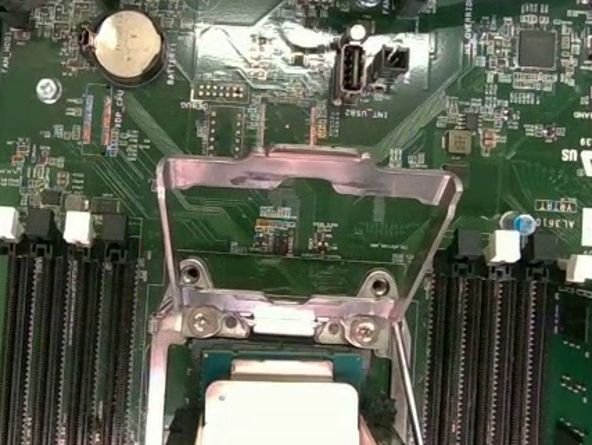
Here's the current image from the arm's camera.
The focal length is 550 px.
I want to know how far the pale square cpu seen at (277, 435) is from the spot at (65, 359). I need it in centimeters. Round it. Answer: 6 centimeters.
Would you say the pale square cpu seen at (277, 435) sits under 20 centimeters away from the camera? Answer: Yes.
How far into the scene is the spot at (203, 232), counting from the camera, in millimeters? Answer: 162 millimeters.
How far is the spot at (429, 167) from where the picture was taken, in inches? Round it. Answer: 7 inches.
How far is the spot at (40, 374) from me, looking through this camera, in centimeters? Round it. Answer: 16 centimeters.
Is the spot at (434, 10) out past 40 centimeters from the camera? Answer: No.
